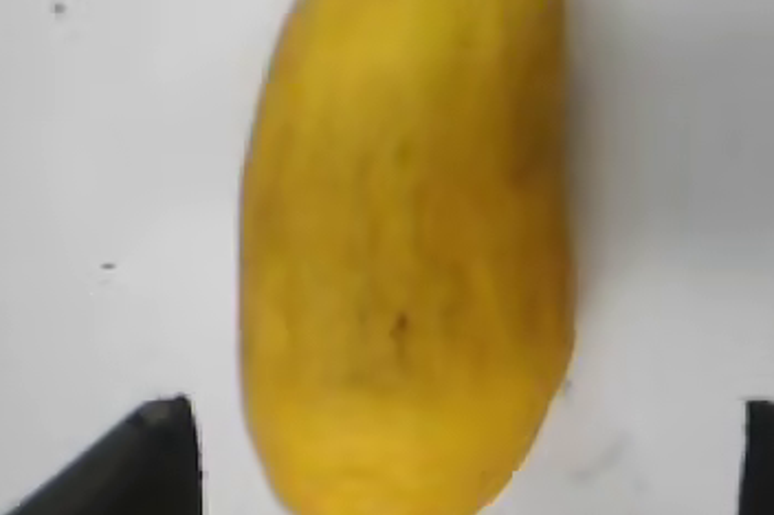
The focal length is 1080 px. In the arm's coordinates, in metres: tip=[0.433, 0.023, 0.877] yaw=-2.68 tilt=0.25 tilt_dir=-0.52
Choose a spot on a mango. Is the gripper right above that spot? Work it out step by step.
Mango: pixel (405, 311)
Going straight down, the gripper lands at: (521, 306)
Offset right in the picture ≈ -0.020 m
Offset up in the picture ≈ 0.001 m
Picture right, in the arm's axes = (cos(yaw), sin(yaw)) = (cos(-2.68), sin(-2.68)) = (-0.895, -0.445)
Picture up, in the arm's axes = (-sin(yaw), cos(yaw)) = (0.445, -0.895)
Move = offset right × picture right + offset up × picture up = -0.020 × (-0.895, -0.445) + 0.001 × (0.445, -0.895) = (0.018, 0.008) m
Target = tip + move = (0.433, 0.023) + (0.018, 0.008) = (0.451, 0.031) m
Distance to move = √(0.018² + 0.008²) = 0.01970 m
Lined up (within 0.02 m)? 0.01970 < 0.02, so yes
